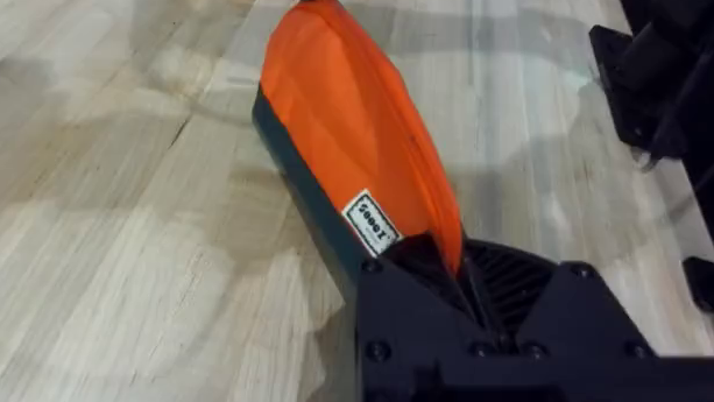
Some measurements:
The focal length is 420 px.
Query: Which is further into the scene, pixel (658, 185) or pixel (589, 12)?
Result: That's pixel (589, 12).
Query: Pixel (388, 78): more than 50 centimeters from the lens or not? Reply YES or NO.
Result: NO
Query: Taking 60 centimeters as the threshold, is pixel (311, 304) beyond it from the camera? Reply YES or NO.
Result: NO
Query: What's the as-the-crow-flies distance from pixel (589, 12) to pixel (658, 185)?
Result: My estimate is 26.6 centimeters.
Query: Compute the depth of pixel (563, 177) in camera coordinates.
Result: Its depth is about 36.8 centimeters.
